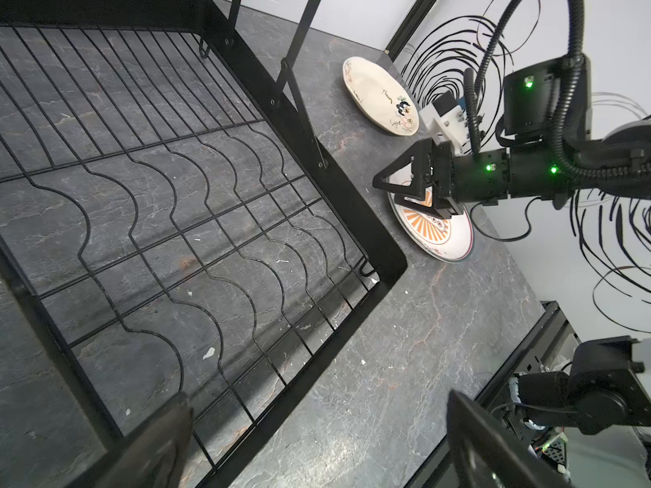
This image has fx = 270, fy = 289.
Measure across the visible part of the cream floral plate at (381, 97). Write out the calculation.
Actual size ≈ 19.8 cm
Edges: (346, 59), (414, 133)
Size in pixels = √((414 − 346)² + (133 − 59)²) = 100 px
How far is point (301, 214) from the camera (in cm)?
35.0
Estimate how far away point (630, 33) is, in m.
0.457
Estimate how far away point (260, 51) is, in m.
0.463
